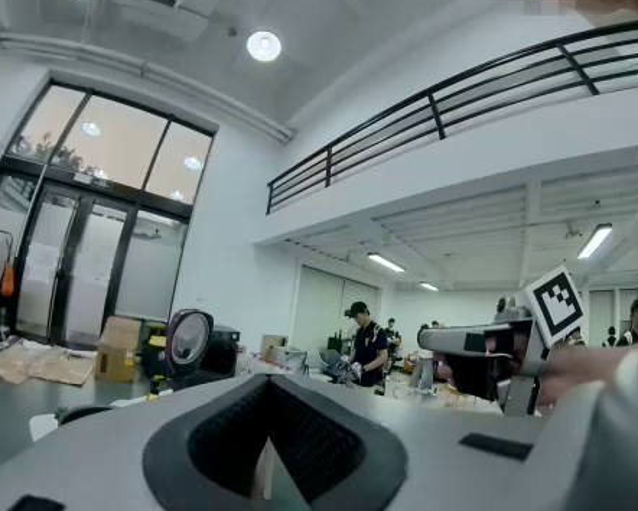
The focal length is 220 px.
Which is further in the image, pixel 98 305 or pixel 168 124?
pixel 168 124

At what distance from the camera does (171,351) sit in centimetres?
66.1

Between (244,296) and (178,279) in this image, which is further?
(244,296)

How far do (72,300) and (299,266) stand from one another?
4.116 metres

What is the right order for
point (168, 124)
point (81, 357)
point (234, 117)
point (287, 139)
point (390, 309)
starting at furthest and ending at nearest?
1. point (390, 309)
2. point (287, 139)
3. point (234, 117)
4. point (168, 124)
5. point (81, 357)

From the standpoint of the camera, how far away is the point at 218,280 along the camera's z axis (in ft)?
10.926

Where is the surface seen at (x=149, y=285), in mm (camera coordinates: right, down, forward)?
(-2617, 451, 2712)

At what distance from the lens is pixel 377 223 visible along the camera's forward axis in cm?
304.5

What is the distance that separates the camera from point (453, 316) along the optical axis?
5.522 meters

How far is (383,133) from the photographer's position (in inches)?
102.18

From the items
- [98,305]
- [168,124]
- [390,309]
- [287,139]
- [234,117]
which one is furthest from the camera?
[390,309]

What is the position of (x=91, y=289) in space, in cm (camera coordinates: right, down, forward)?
(-323.0, 46.7, 204.9)

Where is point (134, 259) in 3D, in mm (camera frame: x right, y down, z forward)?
(-2801, 25, 2593)

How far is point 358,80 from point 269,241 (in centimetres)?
318.7

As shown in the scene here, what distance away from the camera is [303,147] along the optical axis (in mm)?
3864

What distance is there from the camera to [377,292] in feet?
22.111

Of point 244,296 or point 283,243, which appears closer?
point 244,296

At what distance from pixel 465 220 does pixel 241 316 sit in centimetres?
364.1

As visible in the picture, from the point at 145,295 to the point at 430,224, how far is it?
4295mm

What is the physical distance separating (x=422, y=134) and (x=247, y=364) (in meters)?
3.772

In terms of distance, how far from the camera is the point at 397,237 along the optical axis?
344.8 cm

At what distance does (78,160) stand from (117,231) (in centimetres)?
141.2

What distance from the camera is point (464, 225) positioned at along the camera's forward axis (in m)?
2.782
